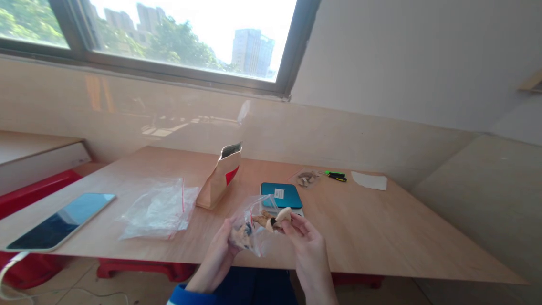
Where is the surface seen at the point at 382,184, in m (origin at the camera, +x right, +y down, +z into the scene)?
(0.506, 0.194, 0.718)

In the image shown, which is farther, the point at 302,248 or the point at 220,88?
the point at 220,88

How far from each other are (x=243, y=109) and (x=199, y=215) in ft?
3.89

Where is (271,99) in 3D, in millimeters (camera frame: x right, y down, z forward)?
(2, -278, 596)

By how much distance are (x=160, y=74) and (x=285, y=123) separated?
1.760 feet

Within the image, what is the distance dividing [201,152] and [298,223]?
2.083 feet

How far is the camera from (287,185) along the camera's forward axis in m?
0.56

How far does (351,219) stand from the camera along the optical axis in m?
0.50

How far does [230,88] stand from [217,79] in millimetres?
58

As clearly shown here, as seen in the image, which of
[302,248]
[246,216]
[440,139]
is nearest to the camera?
[302,248]

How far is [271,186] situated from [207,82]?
56.8cm

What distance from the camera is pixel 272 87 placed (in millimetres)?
579

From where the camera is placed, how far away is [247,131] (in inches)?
30.47

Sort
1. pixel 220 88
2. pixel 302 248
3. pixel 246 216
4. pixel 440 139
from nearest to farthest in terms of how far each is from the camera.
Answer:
1. pixel 302 248
2. pixel 246 216
3. pixel 220 88
4. pixel 440 139

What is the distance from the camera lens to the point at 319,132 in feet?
2.28

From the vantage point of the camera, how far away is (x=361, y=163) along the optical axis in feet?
2.50

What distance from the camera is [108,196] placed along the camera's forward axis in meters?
0.40

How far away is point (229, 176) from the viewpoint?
434 millimetres

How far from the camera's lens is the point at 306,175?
68.0 centimetres

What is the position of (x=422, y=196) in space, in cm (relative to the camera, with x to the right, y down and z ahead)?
(83.4, 32.6, 87.9)

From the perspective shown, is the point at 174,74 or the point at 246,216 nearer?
the point at 246,216

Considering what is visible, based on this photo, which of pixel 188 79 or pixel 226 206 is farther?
pixel 188 79

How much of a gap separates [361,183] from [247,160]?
0.55m
